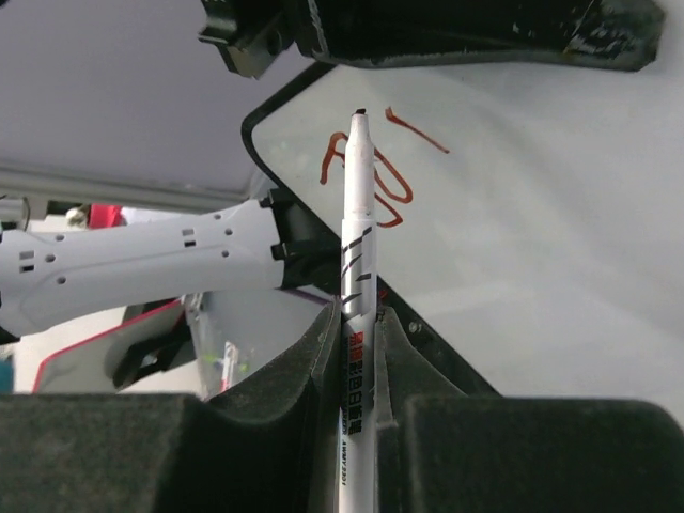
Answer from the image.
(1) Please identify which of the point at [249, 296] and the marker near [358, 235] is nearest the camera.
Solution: The marker near [358, 235].
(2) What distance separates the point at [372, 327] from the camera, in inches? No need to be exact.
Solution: 5 inches.
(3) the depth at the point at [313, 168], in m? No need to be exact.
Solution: 0.22 meters.
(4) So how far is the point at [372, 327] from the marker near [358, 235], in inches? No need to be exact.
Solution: 1 inch.
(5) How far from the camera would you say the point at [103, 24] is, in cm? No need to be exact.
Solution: 50 centimeters.
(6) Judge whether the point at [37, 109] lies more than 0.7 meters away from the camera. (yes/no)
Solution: No.
